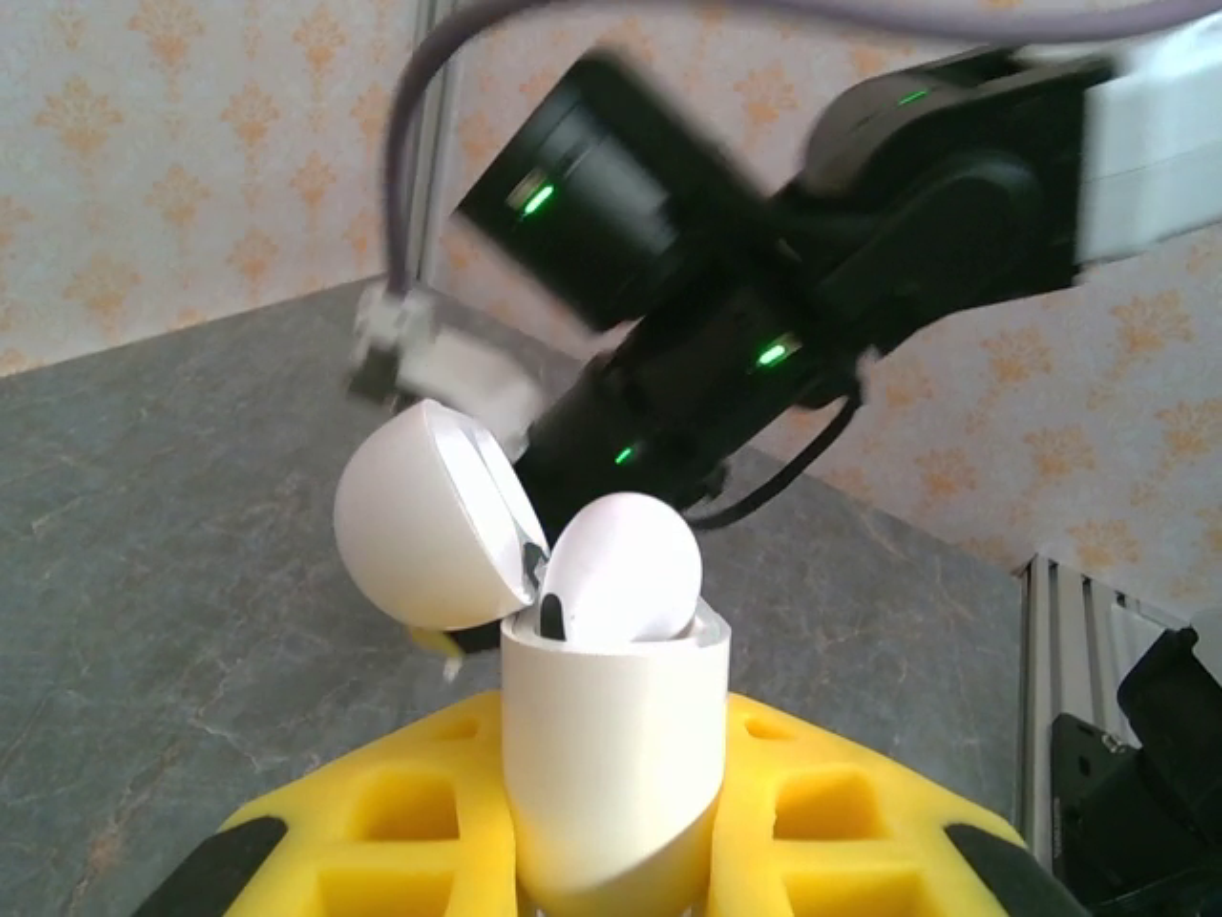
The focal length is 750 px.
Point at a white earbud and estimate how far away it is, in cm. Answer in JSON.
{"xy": [621, 575], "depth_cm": 6.8}
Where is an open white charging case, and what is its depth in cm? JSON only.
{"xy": [611, 767], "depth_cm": 6.0}
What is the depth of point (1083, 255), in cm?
20.4
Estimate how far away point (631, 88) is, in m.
0.196
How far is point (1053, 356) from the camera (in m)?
0.618
